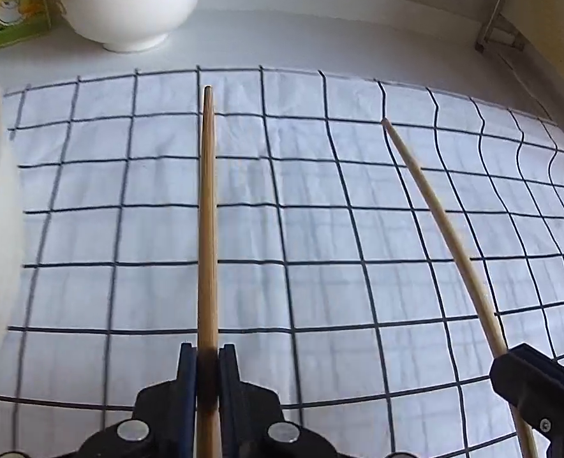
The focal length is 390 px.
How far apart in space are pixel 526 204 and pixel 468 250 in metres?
0.101

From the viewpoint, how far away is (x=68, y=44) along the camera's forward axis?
0.324 meters

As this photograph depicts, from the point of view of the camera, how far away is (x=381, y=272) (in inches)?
8.90

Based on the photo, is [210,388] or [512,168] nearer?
[210,388]

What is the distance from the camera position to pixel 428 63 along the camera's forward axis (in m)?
0.400

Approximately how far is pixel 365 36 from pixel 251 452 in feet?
1.448

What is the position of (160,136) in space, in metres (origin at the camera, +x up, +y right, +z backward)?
(0.064, -0.081, -0.253)

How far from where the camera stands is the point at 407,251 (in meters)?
0.239

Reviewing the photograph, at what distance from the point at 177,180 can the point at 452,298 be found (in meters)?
0.187

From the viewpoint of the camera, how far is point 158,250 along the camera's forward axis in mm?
207

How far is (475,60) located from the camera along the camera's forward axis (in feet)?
1.440

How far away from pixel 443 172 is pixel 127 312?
247mm

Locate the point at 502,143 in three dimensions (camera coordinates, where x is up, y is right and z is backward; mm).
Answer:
(78, 203, -308)

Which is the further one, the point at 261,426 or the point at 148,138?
the point at 148,138

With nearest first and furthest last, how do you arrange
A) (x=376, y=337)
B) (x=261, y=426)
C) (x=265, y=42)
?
(x=261, y=426), (x=376, y=337), (x=265, y=42)

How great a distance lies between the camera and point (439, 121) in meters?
0.299

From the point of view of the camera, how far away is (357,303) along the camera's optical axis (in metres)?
0.212
